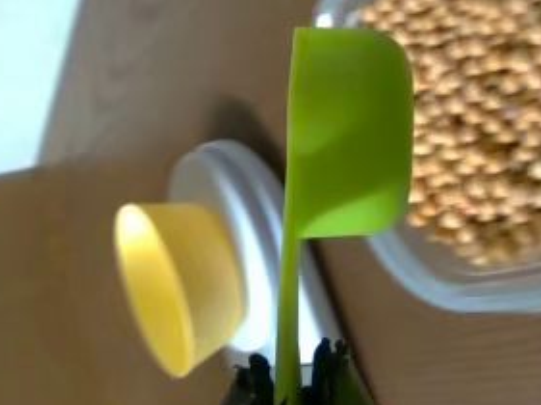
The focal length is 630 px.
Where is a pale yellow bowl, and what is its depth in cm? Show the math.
Location: (172, 238)
Endpoints: (159, 204), (207, 357)
Size in the image = √((207 - 159)² + (357 - 204)²) = 160 px
Actual size ≈ 9.9 cm
Depth = focal length · actual size / size in the image = 630 · 9.9 / 160 = 39.0 cm
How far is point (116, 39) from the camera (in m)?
0.607
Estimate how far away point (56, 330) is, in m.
1.107
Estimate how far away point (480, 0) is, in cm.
17.9
